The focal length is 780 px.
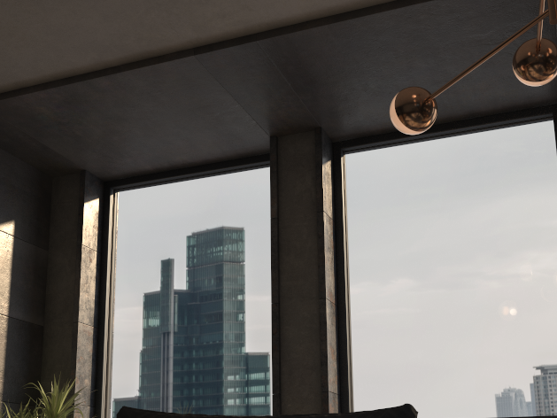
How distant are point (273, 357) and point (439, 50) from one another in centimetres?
214

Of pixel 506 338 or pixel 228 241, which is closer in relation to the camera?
pixel 506 338

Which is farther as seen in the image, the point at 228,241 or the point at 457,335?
the point at 228,241

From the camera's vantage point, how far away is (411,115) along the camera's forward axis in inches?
124

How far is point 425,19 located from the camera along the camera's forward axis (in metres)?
4.26

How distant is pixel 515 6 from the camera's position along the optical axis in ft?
13.7

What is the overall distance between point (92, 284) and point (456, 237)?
273 centimetres

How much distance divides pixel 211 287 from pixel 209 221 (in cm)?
51

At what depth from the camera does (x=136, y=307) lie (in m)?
5.88

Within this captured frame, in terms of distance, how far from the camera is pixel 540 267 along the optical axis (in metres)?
4.91

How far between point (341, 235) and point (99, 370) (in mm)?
2094

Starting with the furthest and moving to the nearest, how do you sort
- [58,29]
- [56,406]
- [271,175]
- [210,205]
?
[210,205]
[271,175]
[56,406]
[58,29]

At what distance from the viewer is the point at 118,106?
5.11m

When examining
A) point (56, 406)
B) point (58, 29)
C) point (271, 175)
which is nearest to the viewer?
point (58, 29)

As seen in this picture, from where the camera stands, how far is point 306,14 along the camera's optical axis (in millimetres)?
4280

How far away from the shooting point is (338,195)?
18.1ft

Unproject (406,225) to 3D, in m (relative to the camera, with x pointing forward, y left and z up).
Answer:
(5.32, -0.86, -0.11)

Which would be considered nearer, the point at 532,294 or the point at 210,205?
the point at 532,294

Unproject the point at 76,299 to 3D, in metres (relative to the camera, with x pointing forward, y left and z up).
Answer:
(5.74, 1.50, -0.67)

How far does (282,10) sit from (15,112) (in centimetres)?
202

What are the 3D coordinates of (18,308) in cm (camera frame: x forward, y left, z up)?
(558, 189, -72)

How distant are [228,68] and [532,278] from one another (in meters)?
2.27

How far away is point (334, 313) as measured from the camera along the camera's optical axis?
17.0 ft
